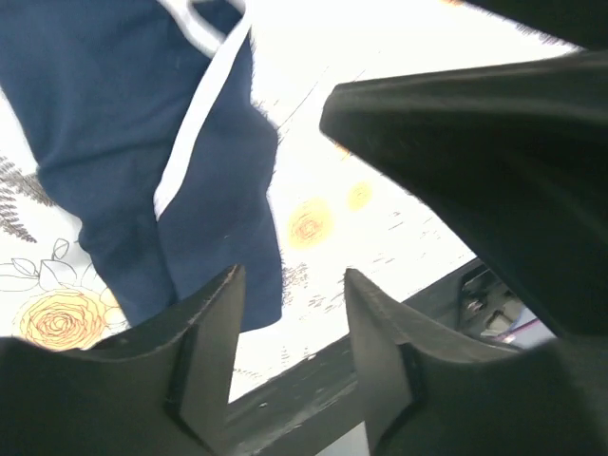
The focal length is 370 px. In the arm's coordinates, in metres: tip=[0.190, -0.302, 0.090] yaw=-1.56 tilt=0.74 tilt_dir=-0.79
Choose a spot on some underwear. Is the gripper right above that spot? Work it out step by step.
Underwear: at (124, 142)
Where the gripper would land: (237, 233)
Error right in the image: about -0.044 m
Error up in the image: about 0.049 m
Image right, in the arm's axes = (cos(yaw), sin(yaw)) = (cos(-1.56), sin(-1.56)) = (0.011, -1.000)
Image up, in the arm's axes = (-sin(yaw), cos(yaw)) = (1.000, 0.011)
Move = error right * image right + error up * image up = -0.044 * (0.011, -1.000) + 0.049 * (1.000, 0.011) = (0.049, 0.045) m
New position = tip + move = (0.190, -0.302) + (0.049, 0.045) = (0.239, -0.257) m
Length of the move = sqrt(0.049^2 + 0.045^2) = 0.067 m
Lined up (within 0.02 m)? 0.067 >= 0.02, so no
